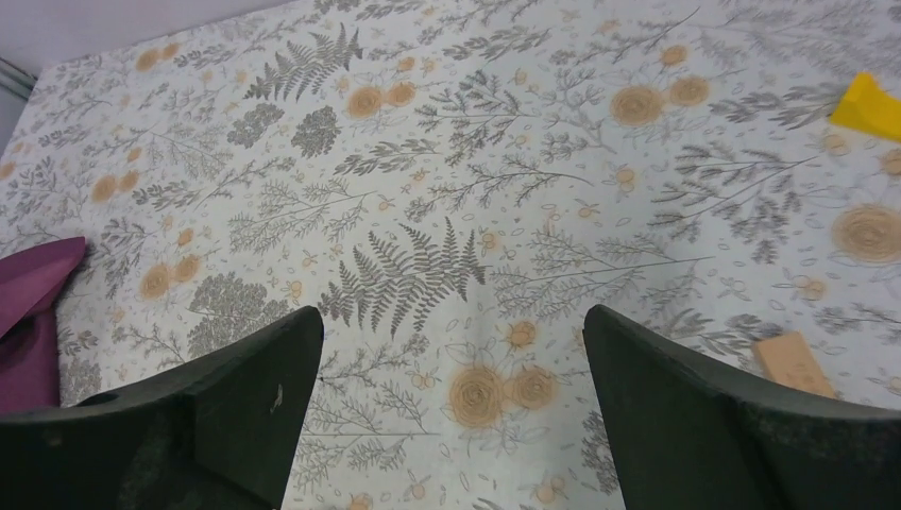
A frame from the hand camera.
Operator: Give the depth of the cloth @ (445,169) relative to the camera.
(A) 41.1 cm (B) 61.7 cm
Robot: A
